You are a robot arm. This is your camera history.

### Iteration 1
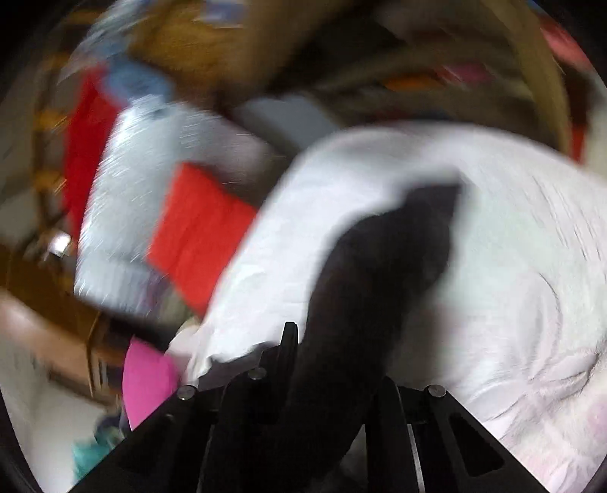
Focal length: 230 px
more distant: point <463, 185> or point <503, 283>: Point <463, 185>.
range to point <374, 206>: 27.6 cm.
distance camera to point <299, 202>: 46.4 cm.

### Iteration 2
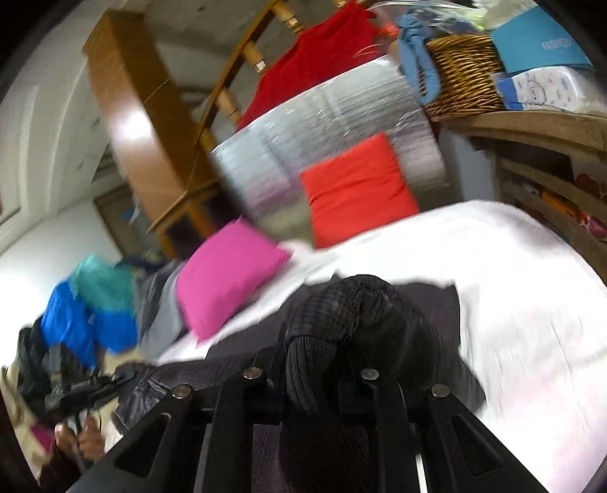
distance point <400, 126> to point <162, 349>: 124.7 cm.
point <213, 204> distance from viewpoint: 108.6 cm.
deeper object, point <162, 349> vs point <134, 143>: Point <134, 143>.

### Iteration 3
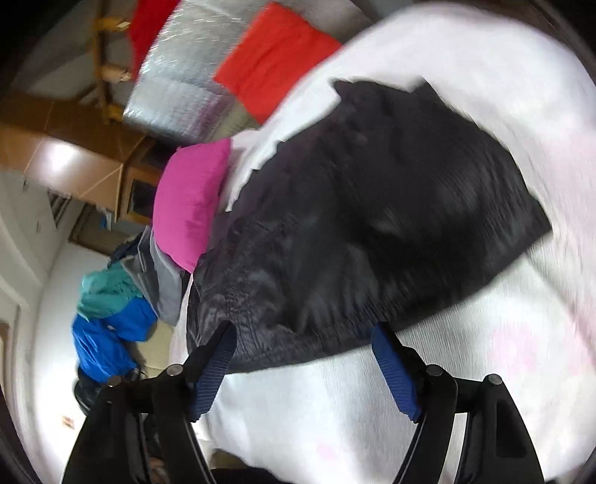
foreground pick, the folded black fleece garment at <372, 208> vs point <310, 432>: The folded black fleece garment at <372, 208>.
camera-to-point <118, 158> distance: 71.1 cm.
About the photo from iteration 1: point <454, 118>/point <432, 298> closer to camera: Point <432, 298>.
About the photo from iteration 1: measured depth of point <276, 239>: 47.8 cm.
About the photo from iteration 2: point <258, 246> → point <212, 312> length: 23.6 cm.
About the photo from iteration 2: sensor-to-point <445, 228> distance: 51.3 cm.
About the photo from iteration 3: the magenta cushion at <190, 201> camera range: 53.1 cm.
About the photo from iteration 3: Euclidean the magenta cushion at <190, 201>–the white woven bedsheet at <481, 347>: 62.2 cm.
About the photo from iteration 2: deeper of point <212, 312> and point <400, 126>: Point <400, 126>.
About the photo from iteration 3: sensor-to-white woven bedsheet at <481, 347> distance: 10.3 cm.
